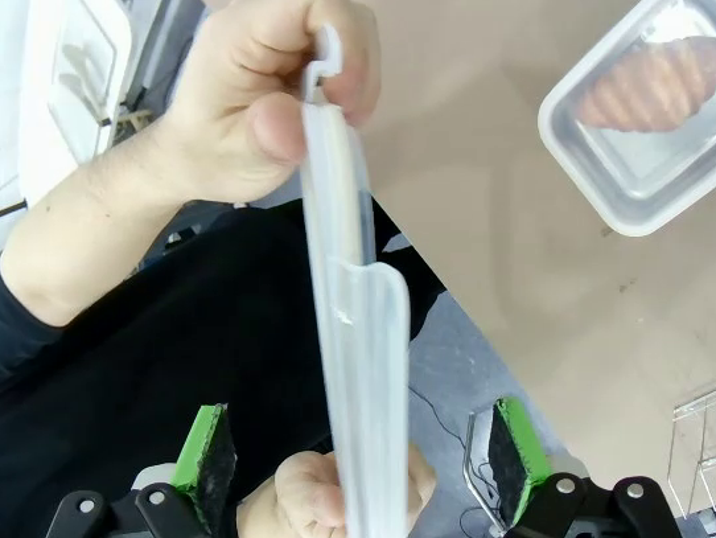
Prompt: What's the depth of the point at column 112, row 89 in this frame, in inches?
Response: About 30.2in.

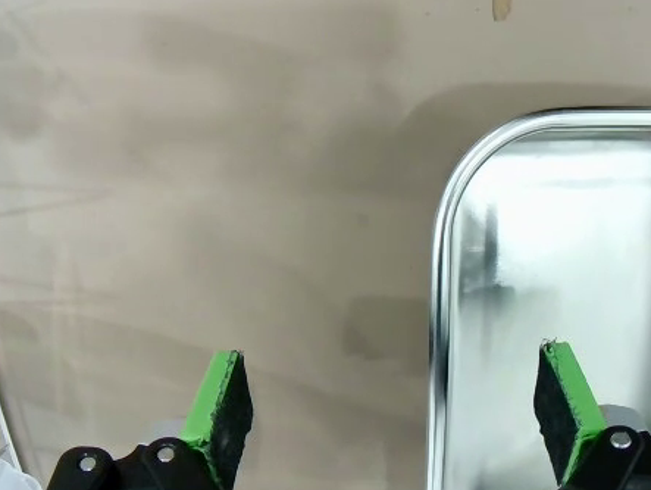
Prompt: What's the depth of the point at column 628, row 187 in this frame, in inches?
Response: About 6.3in.

